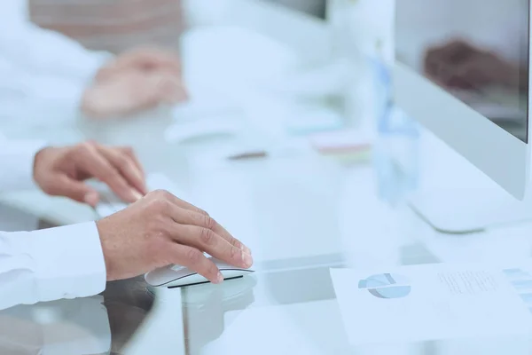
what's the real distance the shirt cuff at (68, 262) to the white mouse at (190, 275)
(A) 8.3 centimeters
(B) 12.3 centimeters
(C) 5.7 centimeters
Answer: B
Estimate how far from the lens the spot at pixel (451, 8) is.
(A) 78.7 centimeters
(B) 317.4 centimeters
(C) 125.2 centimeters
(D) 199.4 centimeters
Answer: C
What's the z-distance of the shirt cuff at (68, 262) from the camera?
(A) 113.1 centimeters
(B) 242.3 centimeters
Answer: A
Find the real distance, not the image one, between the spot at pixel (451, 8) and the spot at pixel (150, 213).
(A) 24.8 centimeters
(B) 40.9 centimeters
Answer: B
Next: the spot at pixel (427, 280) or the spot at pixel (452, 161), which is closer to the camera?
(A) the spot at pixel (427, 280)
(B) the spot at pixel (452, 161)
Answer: A
